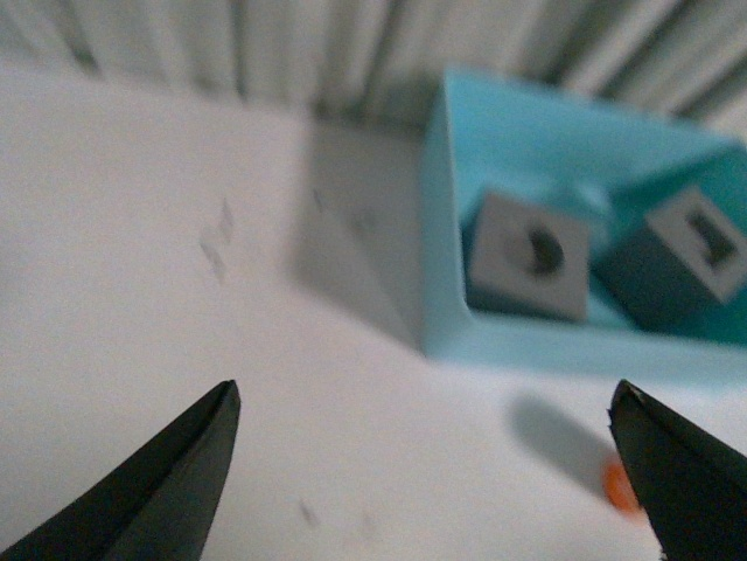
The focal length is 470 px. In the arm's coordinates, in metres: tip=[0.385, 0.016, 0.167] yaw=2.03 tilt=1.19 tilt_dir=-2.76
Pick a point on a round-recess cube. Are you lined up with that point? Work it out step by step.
Round-recess cube: at (532, 255)
Where the gripper would land if lowered straight down: (297, 556)
Error right in the image ≈ 0.154 m
Error up in the image ≈ 0.203 m
Image right, in the arm's axes = (cos(yaw), sin(yaw)) = (cos(2.03), sin(2.03)) = (-0.443, 0.896)
Image up, in the arm's axes = (-sin(yaw), cos(yaw)) = (-0.896, -0.443)
Move = error right × image right + error up × image up = 0.154 × (-0.443, 0.896) + 0.203 × (-0.896, -0.443) = (-0.250, 0.048) m
Target = tip + move = (0.385, 0.016) + (-0.250, 0.048) = (0.135, 0.064) m
Length of the move = √((-0.250)² + 0.048²) = 0.255 m
Lined up (within 0.02 m)? 0.255 ≥ 0.02, so no
